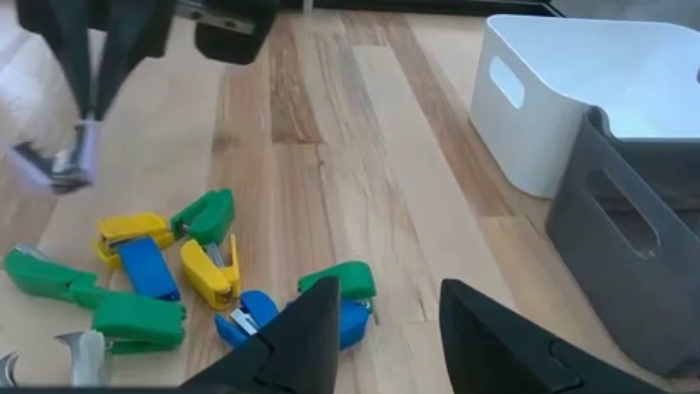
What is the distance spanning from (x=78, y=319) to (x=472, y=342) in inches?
8.23

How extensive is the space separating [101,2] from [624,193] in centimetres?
29.1

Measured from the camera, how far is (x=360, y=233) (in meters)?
0.286

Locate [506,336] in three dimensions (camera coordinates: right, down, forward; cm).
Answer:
(2.5, 2.2, 7.3)

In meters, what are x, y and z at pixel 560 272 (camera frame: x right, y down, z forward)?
(0.127, 0.046, 0.277)

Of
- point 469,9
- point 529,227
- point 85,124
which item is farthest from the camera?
point 469,9

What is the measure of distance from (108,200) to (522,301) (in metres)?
0.254

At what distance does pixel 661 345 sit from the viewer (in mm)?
217

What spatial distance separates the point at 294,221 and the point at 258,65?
0.215 m

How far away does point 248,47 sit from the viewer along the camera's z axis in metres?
0.301

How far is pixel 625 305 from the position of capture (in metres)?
0.230

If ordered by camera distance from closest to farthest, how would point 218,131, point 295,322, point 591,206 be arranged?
point 295,322
point 591,206
point 218,131

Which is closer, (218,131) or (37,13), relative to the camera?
(37,13)

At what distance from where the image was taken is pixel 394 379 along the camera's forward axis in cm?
21.4

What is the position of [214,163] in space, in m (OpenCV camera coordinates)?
(-0.095, -0.023, 0.322)

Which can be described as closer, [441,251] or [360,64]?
[441,251]

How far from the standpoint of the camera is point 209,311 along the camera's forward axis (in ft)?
0.759

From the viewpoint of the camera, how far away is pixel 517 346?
7.0cm

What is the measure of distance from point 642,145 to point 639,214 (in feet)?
0.299

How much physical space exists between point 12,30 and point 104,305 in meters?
0.382

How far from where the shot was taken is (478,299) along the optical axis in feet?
0.296

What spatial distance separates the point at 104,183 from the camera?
0.295 meters

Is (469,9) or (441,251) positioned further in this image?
(469,9)
